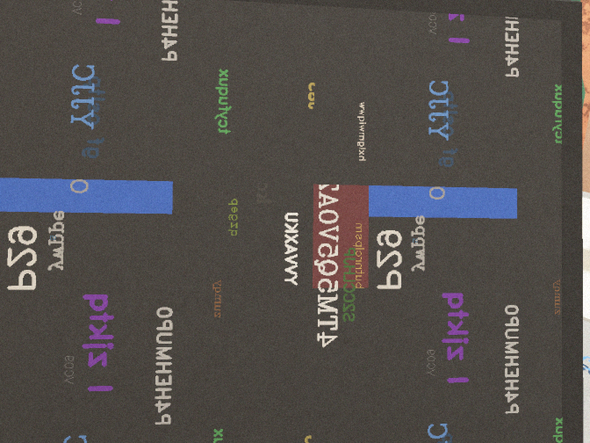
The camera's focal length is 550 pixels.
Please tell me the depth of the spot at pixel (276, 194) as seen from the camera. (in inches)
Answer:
Depth: 7.9 inches.
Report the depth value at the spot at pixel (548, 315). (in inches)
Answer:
Roughly 8.1 inches.
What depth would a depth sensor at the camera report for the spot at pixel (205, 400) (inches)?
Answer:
7.8 inches from the camera.
